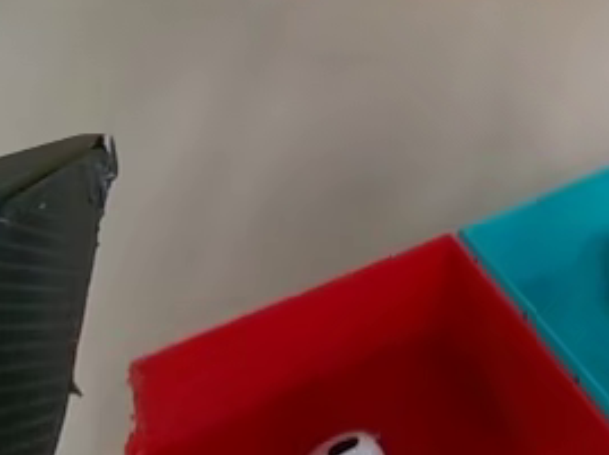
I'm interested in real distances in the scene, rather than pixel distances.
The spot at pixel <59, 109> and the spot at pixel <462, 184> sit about 0.116 m from each other.
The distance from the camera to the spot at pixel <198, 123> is 0.259 m.
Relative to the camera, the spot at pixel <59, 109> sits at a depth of 0.259 m.
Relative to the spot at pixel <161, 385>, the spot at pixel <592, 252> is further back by 0.054 m.
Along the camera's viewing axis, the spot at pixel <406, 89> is 0.278 m out.
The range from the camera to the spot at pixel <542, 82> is 0.285 m.
